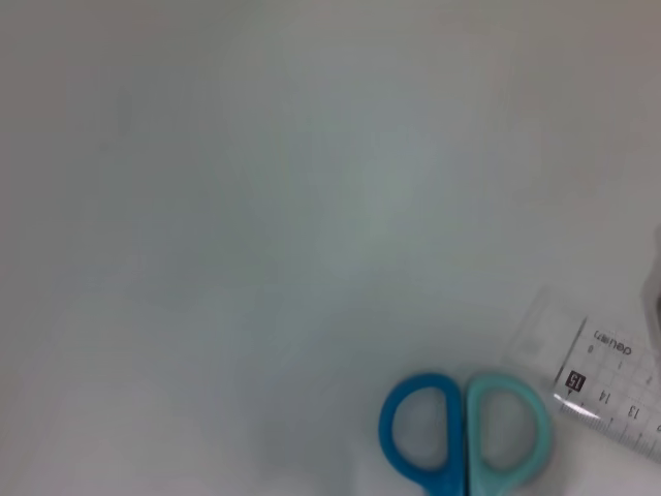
lens-to-surface at (162, 440) distance (inches): 8
the surface at (494, 134) camera depth (inches): 8
the surface at (57, 314) z distance from camera (inches): 8
the surface at (166, 195) depth from viewpoint (inches): 8
camera-to-surface at (33, 237) distance (inches): 8
the surface at (240, 56) camera depth (inches): 8
